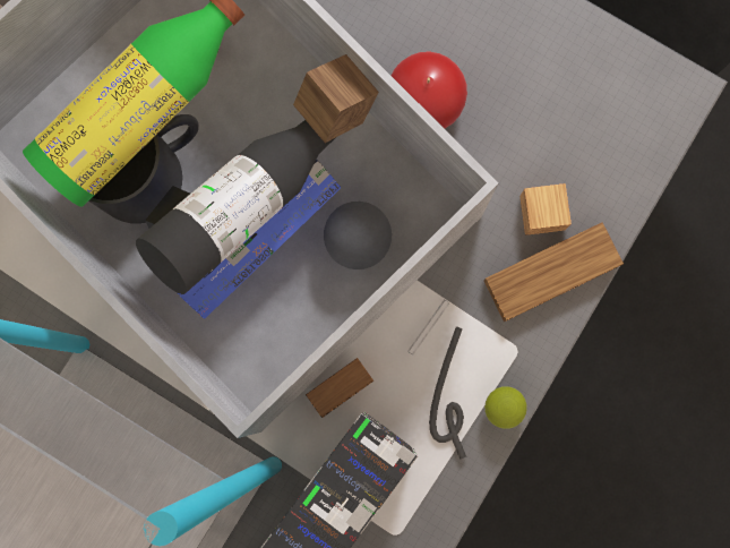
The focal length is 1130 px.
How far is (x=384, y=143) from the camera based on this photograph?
111.1cm

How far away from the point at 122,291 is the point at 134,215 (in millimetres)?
87

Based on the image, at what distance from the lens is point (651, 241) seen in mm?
1827

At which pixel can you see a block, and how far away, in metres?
(335, 97), 0.957 metres

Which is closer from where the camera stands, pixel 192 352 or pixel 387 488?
pixel 387 488

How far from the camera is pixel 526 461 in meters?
1.792

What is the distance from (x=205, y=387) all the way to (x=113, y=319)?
0.647ft

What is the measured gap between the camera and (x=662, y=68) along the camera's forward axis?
3.670 feet

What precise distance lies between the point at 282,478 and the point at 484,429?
0.200 meters

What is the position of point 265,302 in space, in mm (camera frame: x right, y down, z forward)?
(-97, 28, 1096)

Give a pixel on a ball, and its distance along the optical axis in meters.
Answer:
(505, 408), 1.043 meters

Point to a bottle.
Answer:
[230,207]

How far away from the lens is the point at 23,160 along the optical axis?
1.117 meters

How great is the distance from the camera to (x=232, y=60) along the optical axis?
1.124m

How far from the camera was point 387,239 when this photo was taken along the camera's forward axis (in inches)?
41.47

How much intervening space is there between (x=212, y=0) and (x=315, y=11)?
87mm

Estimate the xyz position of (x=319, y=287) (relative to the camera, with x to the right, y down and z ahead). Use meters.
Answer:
(-0.044, 0.013, 1.097)

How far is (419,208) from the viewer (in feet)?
3.619
